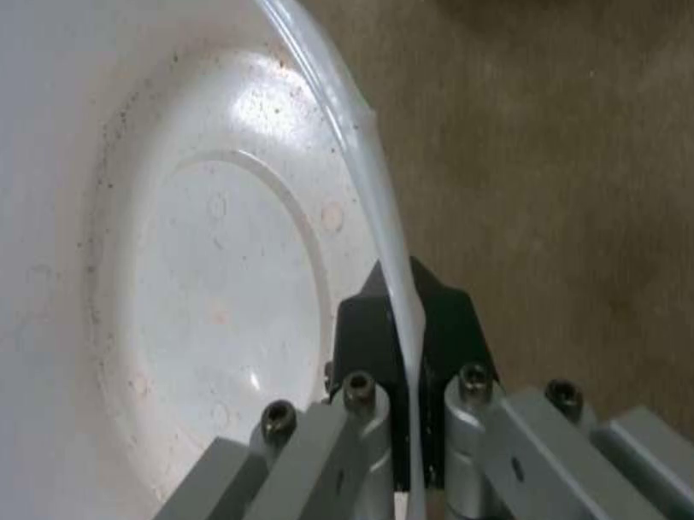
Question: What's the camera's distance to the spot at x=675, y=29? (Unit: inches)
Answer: 20.9 inches.

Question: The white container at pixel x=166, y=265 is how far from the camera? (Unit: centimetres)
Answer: 22.0 centimetres.

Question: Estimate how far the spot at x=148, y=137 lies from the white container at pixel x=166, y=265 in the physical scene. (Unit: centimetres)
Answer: 5.0 centimetres.

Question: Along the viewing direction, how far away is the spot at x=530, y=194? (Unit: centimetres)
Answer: 66.9 centimetres.

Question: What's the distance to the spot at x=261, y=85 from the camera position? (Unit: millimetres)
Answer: 185 millimetres.

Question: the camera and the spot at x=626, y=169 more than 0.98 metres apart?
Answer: No.

